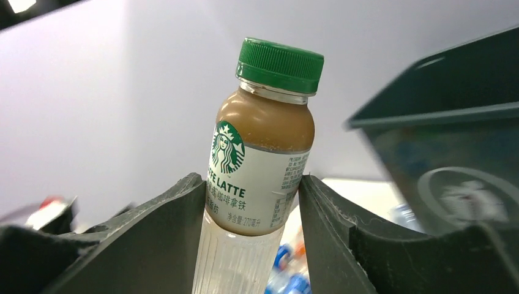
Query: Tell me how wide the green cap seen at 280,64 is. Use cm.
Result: It's about 1.6 centimeters across.
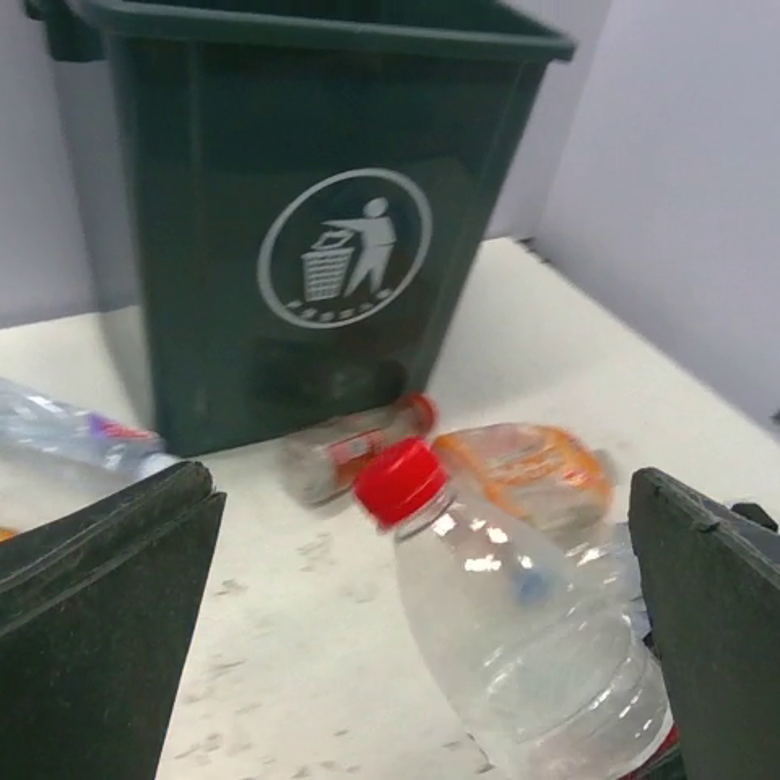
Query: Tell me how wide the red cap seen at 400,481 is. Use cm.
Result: It's about 3.0 centimeters across.
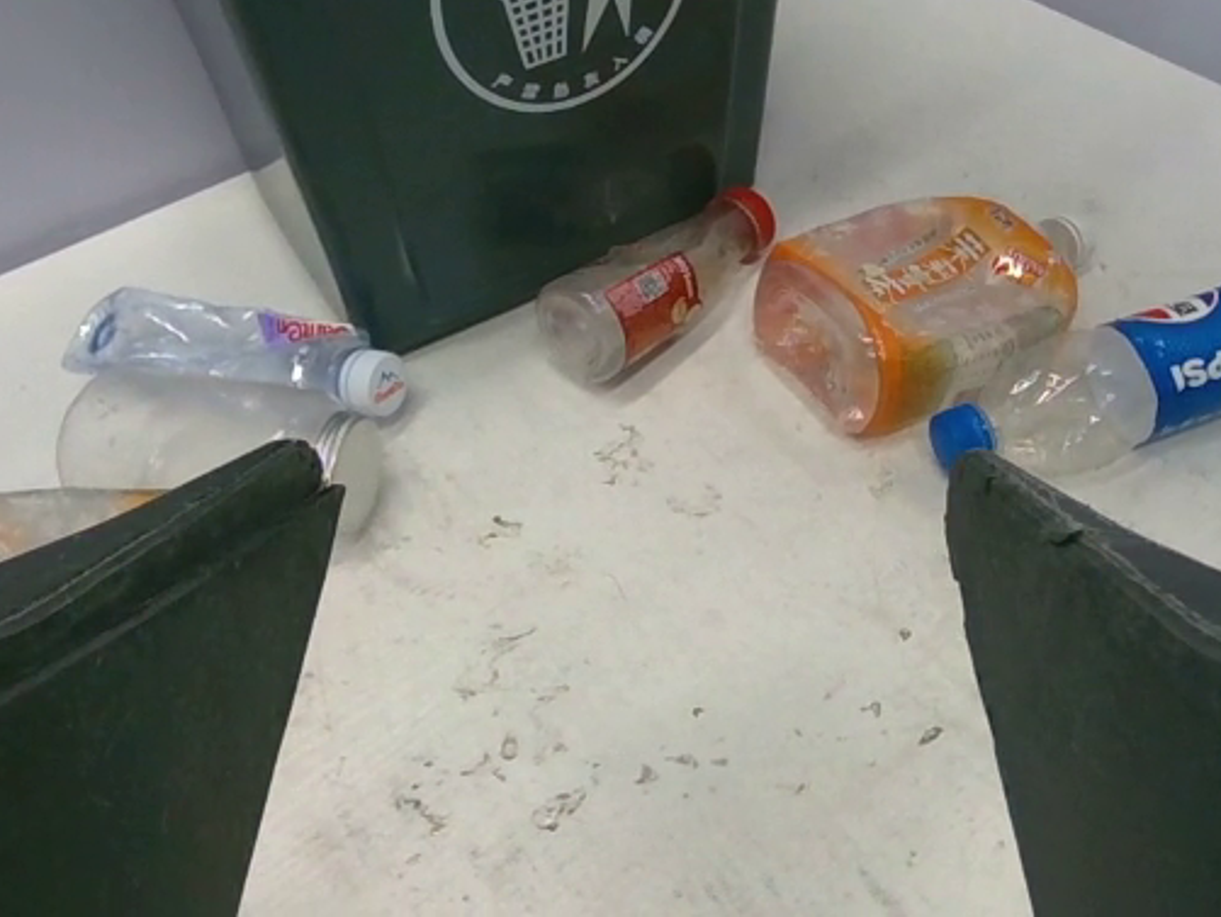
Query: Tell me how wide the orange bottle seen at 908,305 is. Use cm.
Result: It's about 16.0 centimeters across.
